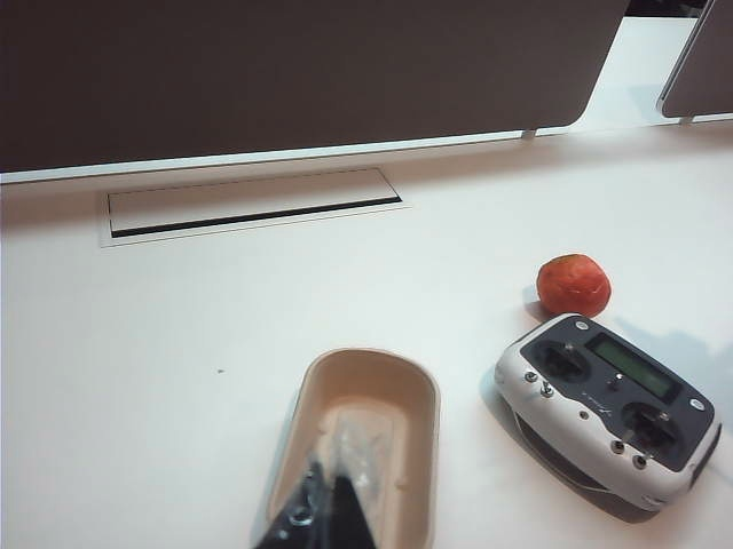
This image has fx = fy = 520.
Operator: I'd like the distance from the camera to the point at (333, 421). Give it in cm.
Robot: 45.4 centimeters from the camera.
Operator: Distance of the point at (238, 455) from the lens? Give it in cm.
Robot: That's 42.0 centimeters.
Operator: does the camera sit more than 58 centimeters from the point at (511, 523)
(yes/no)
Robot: no
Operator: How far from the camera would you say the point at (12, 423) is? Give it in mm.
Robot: Looks like 415 millimeters.
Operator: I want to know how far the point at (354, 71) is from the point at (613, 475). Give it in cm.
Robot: Close to 56.8 centimeters.
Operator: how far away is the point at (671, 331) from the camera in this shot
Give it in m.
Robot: The camera is 0.601 meters from the point at (671, 331).
